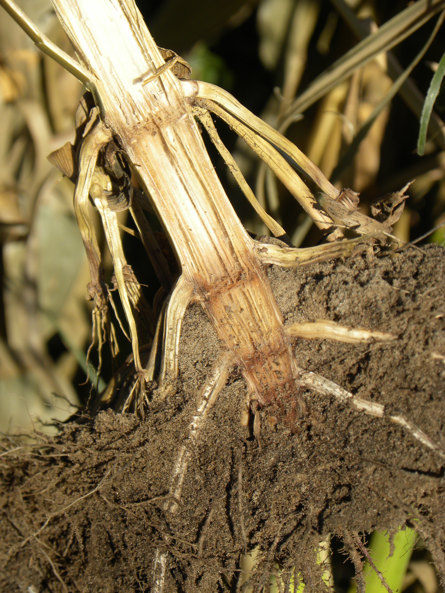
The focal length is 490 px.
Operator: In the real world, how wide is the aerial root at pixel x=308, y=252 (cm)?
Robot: 0.5 centimeters.
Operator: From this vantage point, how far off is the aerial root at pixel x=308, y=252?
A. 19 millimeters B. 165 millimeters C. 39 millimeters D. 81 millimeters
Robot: B
